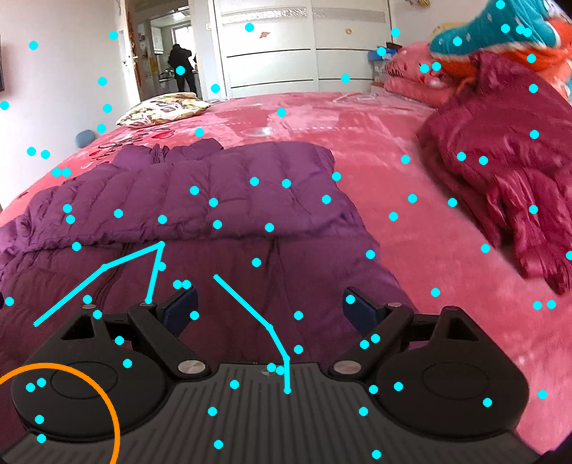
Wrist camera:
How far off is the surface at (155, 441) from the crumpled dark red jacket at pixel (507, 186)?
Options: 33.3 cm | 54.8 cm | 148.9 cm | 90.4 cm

33.3 cm

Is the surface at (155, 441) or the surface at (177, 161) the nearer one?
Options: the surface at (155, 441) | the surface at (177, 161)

the surface at (155, 441)

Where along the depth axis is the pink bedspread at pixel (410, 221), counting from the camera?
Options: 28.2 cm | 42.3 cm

28.2 cm

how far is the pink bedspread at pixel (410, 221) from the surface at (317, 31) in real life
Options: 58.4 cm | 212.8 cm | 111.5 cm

212.8 cm

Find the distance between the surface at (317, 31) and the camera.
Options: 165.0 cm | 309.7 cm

165.0 cm

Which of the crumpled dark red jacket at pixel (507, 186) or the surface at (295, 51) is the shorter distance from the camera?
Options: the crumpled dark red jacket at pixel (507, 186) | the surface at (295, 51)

the crumpled dark red jacket at pixel (507, 186)

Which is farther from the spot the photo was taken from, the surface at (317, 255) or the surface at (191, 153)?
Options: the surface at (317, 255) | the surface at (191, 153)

the surface at (191, 153)

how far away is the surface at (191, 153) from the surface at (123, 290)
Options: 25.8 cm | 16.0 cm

25.8 cm

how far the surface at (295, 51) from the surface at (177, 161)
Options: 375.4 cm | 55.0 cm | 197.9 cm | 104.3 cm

197.9 cm

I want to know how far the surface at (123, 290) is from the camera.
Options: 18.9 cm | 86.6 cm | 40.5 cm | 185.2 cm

18.9 cm

